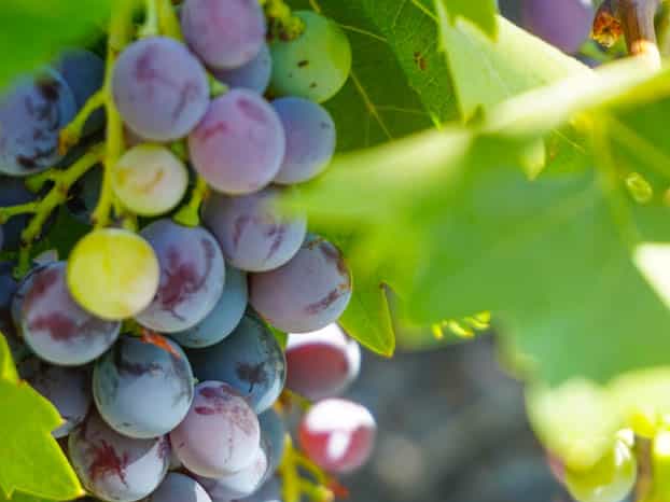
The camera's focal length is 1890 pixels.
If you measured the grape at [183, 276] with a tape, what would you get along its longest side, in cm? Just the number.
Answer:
1.6
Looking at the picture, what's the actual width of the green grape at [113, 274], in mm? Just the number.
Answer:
14
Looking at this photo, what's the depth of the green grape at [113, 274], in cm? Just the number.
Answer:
28.0
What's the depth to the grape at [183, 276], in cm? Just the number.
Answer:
28.8
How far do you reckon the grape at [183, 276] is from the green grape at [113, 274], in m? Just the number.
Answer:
0.012
